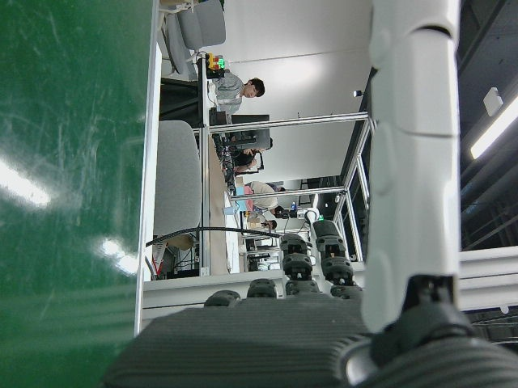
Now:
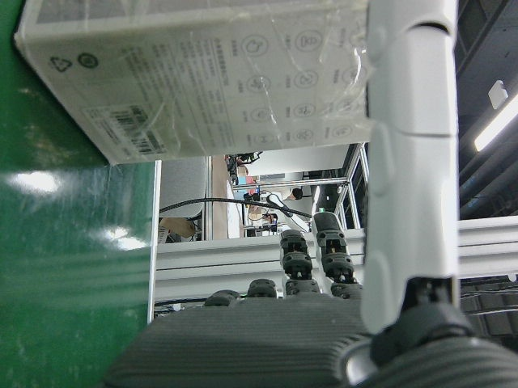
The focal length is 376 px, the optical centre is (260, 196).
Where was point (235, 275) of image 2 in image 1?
hidden
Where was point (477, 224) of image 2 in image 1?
[470, 256]
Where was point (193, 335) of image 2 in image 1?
on the gripper
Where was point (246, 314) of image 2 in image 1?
on the gripper
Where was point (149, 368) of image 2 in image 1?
on the gripper
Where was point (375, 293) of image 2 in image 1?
on the gripper
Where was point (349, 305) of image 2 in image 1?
on the gripper
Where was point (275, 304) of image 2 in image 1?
on the gripper
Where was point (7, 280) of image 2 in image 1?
out of view
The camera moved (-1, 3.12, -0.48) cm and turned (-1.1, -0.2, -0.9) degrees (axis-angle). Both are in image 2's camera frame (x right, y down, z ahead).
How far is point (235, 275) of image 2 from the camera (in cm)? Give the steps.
Same point in image 1: hidden, so can't triangulate
Estimated depth ≈ 42.1 cm
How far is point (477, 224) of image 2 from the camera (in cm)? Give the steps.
Same point in image 1: (470, 256)
Lens distortion: small
Without the rotation = (470, 256) rotated by (1.1, 0.2, 0.9) degrees = (470, 252)
Parallax in y = 252 - 224 = 28 px
Pixels from centre = 252 - 196 = 56 px
Depth = (focal length · move down - pixels from centre · move ahead) / parallax = (376 · 3.12 - 56 · (-0.48)) / 28 = (1173.12 - (-26.88)) / 28 = 1200 / 28 = 42.9 cm
